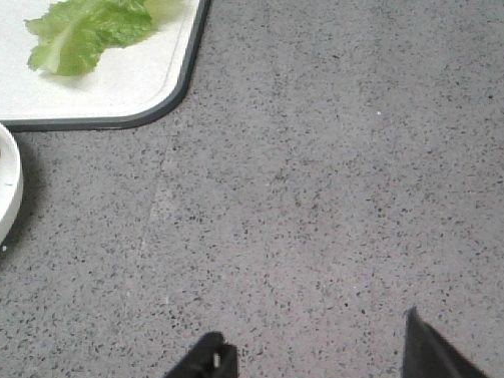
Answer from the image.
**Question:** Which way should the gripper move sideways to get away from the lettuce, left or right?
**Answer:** right

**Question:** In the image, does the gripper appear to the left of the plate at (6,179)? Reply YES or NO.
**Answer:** NO.

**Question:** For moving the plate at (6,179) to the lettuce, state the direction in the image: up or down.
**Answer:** up

